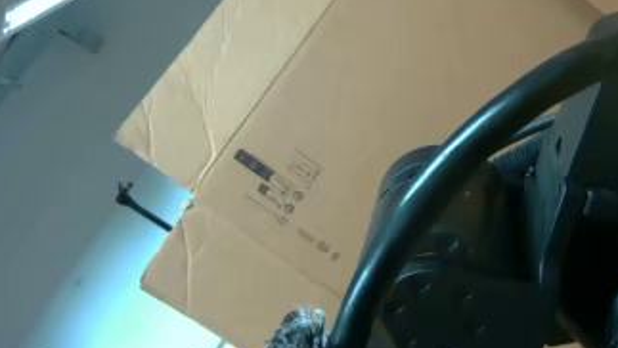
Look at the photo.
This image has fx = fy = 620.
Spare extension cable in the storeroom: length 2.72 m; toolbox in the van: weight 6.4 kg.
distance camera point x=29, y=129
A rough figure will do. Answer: Point x=29, y=129 sits about 4.6 m away.
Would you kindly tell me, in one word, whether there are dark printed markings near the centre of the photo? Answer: Yes
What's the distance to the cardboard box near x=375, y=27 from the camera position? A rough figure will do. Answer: The depth is 1.0 m.
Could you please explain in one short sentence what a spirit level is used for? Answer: A spirit level is used to check whether a surface is perfectly horizontal or vertical.
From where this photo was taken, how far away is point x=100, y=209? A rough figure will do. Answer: The camera is 4.5 m from point x=100, y=209.
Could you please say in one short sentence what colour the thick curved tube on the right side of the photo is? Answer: The thick curved tube is black.
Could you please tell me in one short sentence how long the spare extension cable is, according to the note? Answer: The spare extension cable is 2.72 m long.
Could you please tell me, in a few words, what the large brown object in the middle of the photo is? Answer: A cardboard box
